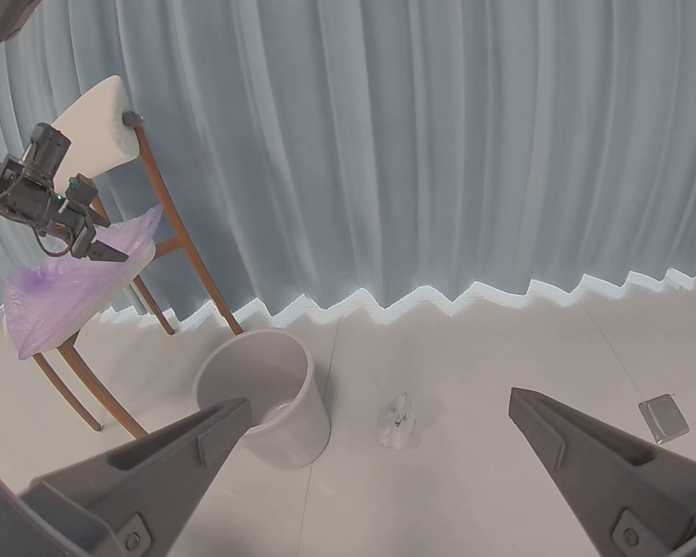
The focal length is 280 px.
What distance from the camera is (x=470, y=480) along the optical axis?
1.472 ft

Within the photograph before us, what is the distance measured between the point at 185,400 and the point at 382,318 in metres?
0.605

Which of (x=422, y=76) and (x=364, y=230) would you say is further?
(x=364, y=230)

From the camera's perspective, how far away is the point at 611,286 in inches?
30.63

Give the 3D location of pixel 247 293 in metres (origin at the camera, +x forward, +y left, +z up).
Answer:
(0.904, 0.330, -0.051)

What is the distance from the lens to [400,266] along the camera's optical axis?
2.817ft

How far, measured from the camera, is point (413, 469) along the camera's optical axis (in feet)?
1.610

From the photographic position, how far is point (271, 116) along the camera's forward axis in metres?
0.620

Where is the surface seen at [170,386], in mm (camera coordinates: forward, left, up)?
(709, 507, -306)

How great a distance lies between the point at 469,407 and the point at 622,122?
2.825ft

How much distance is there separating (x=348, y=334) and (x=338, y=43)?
74.7cm

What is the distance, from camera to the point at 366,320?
0.849m

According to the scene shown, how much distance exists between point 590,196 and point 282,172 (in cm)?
89.1

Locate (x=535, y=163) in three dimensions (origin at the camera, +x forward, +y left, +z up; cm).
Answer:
(60.2, -48.9, 30.3)

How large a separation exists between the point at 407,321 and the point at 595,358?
56.5cm

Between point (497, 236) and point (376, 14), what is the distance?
66.4 cm

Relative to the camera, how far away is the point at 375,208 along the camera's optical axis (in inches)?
28.93

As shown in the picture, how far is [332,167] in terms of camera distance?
70.4 cm

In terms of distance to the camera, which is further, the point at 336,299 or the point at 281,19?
the point at 336,299

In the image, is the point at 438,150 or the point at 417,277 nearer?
the point at 438,150

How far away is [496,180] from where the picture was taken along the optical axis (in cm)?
64.8
